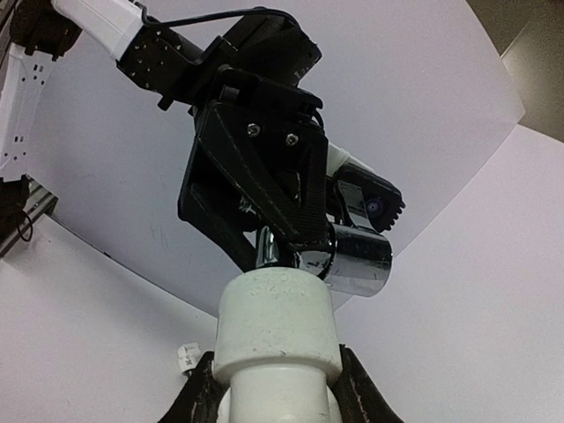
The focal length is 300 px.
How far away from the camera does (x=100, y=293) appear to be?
519 mm

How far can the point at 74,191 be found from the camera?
0.560 meters

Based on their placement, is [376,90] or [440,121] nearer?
[376,90]

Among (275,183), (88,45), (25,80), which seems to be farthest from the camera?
(88,45)

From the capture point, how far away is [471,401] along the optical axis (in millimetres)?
388

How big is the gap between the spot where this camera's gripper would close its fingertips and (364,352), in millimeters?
656

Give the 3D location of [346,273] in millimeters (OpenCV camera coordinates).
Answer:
(28, 24, 115)

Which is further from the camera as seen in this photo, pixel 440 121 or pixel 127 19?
pixel 440 121

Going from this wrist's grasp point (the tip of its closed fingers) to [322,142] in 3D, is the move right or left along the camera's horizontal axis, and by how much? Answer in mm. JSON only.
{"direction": "right", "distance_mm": 22}

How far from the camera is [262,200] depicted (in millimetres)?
116

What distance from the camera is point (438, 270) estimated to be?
0.622 m

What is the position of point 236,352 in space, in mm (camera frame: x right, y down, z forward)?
(-10, 36, 72)

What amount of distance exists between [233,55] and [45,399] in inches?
19.36

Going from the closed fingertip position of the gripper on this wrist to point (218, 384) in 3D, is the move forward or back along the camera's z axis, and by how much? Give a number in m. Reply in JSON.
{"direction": "back", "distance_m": 0.017}

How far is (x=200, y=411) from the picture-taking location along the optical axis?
0.069 metres

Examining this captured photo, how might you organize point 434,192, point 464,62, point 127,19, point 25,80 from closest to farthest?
point 127,19 < point 25,80 < point 464,62 < point 434,192

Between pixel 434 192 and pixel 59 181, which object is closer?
pixel 59 181

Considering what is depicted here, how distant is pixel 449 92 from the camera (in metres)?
0.566

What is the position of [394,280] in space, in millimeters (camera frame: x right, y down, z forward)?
(298, 172, 712)

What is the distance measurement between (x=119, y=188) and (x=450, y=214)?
77.1 cm

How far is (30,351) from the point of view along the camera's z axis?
322 millimetres

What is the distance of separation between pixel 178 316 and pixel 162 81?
552mm

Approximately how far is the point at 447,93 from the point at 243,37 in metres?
0.551

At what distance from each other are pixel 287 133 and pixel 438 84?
1.920ft

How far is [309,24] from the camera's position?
481 mm

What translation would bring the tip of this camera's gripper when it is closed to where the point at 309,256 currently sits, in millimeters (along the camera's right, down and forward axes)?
(10, -35, 15)

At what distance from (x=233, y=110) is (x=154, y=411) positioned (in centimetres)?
50.4
